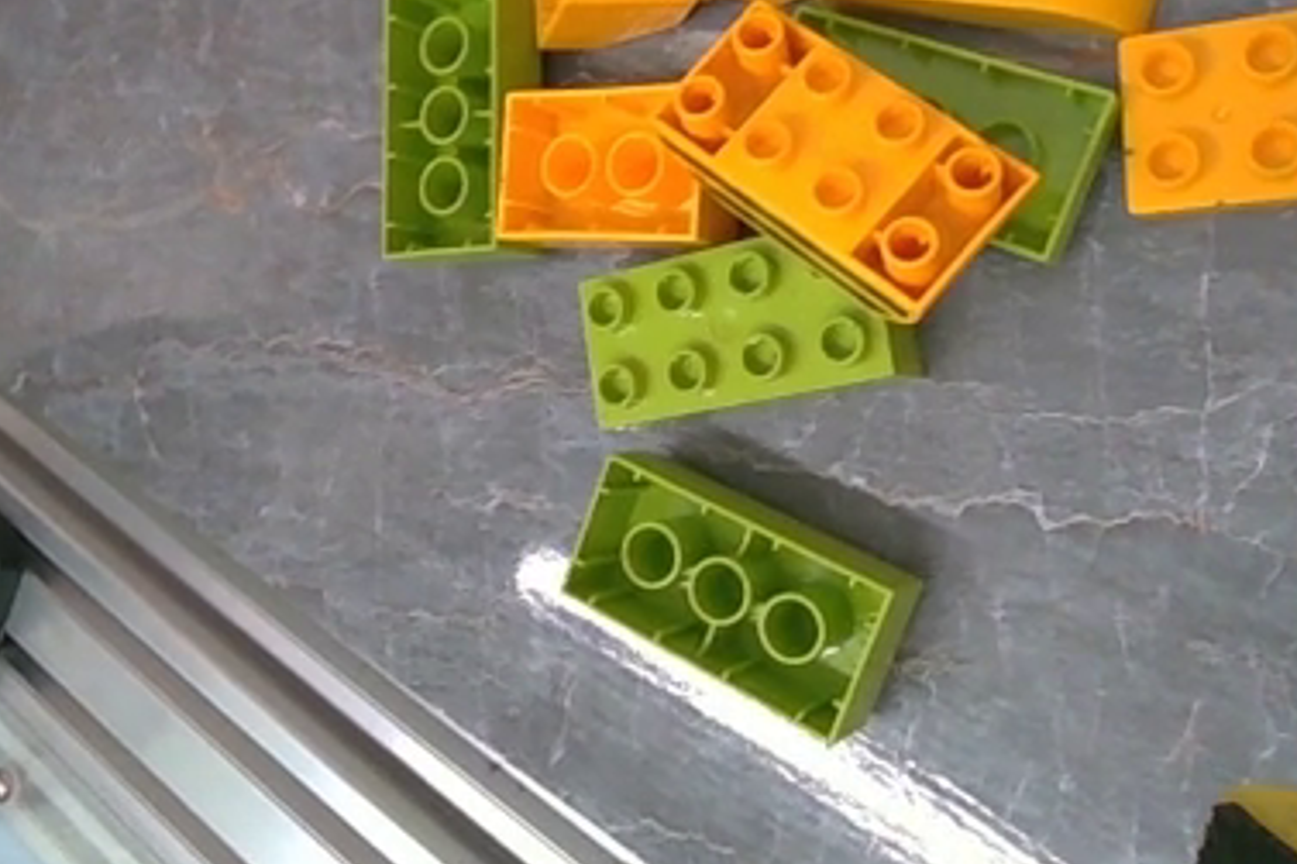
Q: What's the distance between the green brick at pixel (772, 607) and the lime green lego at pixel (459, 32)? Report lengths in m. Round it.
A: That's roughly 0.15 meters.
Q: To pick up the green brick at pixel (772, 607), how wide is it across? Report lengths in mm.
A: Somewhere near 33 millimeters.
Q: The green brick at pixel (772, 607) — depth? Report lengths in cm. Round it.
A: Roughly 25 centimeters.
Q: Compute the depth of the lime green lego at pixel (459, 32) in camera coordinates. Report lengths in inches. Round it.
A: About 12 inches.
